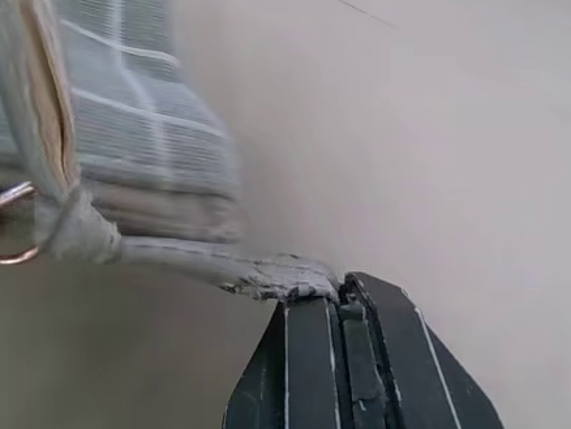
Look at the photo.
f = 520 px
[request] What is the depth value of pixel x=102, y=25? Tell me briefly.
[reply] 5.4 inches.
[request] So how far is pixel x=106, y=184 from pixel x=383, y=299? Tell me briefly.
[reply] approx 1.9 inches
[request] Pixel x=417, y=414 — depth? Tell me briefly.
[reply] Close to 2.3 inches.
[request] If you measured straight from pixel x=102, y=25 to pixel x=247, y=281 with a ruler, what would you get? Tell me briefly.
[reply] About 3.6 inches.
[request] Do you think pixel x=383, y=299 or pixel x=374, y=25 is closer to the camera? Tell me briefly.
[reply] pixel x=383, y=299
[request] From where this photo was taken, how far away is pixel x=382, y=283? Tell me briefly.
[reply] Roughly 3.3 inches from the viewpoint.
